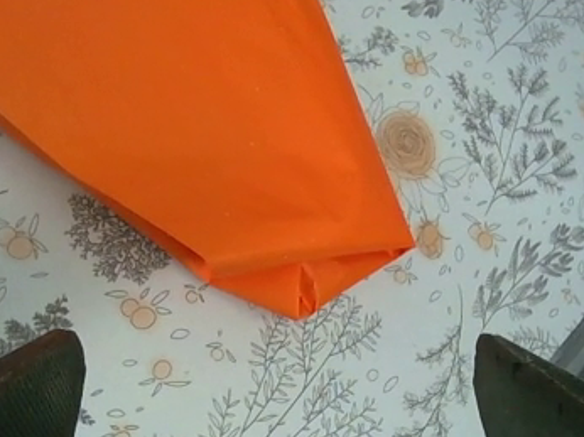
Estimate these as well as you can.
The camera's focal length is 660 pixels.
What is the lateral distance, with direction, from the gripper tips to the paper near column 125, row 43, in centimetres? left by 6.5
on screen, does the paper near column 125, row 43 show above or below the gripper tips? above
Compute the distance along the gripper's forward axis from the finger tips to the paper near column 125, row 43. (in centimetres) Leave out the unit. 16.9
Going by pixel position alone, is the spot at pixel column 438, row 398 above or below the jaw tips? below
